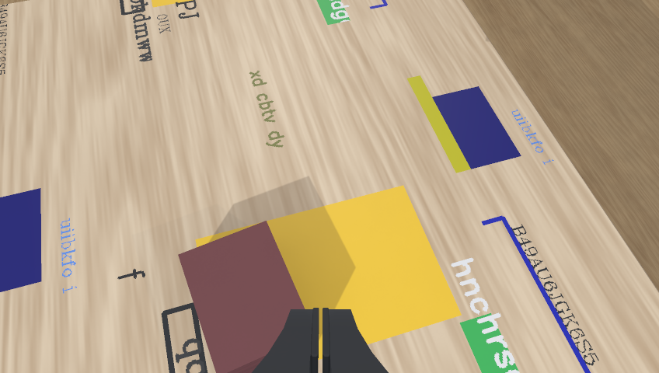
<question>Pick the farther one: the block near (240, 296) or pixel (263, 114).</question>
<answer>Pixel (263, 114) is further away.</answer>
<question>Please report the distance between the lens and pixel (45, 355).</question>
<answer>Roughly 23.6 cm.</answer>
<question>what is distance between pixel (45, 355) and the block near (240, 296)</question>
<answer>The distance is about 9.8 cm.</answer>
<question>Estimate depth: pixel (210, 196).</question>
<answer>Somewhere near 28.2 cm.</answer>
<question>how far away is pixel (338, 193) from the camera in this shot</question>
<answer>Approximately 28.4 cm.</answer>
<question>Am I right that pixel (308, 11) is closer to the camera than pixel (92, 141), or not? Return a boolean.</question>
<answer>false</answer>
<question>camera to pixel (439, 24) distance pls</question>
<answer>35.9 cm.</answer>
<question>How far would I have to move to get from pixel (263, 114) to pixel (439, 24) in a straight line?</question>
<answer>14.7 cm or so.</answer>
